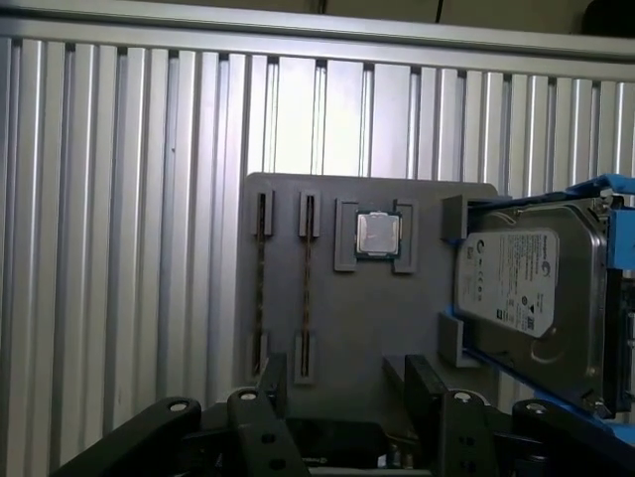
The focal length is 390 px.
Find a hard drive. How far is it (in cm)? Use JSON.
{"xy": [526, 288], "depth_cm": 22.3}
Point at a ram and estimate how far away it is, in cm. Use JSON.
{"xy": [306, 288], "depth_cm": 30.7}
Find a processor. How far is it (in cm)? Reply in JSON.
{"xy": [376, 236], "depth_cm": 30.2}
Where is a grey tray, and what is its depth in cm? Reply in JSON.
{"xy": [347, 322], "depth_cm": 31.3}
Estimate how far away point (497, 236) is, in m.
0.252
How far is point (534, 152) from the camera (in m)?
0.328
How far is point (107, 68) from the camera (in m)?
0.306
